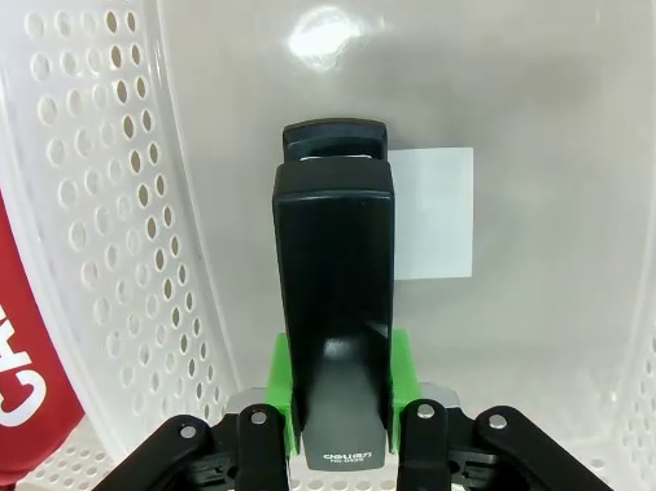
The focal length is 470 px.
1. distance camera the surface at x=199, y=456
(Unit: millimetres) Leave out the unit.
95
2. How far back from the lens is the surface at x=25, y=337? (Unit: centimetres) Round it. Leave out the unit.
19
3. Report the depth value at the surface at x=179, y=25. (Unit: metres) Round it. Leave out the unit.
0.15
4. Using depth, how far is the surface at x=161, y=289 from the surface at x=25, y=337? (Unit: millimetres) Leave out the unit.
96
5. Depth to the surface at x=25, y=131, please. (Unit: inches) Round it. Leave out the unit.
4
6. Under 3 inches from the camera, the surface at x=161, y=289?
No
